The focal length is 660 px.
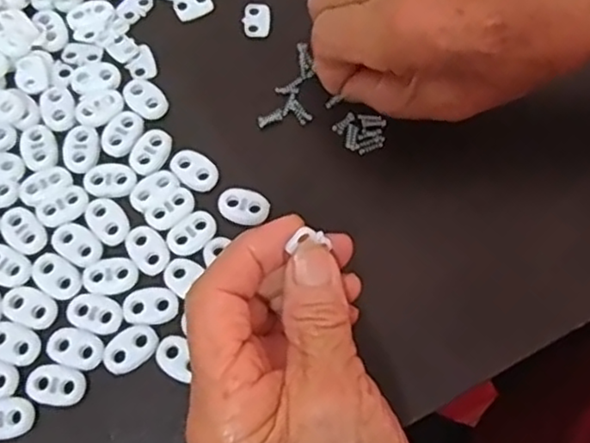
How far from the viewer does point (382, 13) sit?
0.805 ft

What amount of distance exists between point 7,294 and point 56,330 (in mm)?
26

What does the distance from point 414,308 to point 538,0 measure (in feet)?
0.449

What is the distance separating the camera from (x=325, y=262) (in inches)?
9.47

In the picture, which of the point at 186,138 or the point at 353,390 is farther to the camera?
the point at 186,138

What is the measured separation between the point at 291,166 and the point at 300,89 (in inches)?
1.57

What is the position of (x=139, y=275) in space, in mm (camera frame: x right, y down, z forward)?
(-66, 23, 287)

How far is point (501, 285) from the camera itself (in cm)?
28.6

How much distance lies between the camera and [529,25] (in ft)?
0.793

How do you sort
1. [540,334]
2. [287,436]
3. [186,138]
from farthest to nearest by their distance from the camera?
[186,138], [540,334], [287,436]

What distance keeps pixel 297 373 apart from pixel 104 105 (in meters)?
0.165

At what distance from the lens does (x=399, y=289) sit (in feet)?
0.950

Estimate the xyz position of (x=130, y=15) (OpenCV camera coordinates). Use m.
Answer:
(-0.081, -0.102, 0.329)

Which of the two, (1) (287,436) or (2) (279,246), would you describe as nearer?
(1) (287,436)

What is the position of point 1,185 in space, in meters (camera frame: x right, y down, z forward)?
(-0.128, -0.016, 0.298)

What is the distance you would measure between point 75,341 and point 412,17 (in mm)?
186

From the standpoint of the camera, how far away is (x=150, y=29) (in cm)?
32.8

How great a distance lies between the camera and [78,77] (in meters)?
0.315

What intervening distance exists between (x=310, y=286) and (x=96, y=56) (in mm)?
166

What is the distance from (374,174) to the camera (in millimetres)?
305

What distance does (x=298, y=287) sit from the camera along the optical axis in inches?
9.31

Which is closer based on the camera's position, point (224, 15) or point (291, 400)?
point (291, 400)

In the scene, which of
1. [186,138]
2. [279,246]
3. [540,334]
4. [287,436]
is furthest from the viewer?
[186,138]
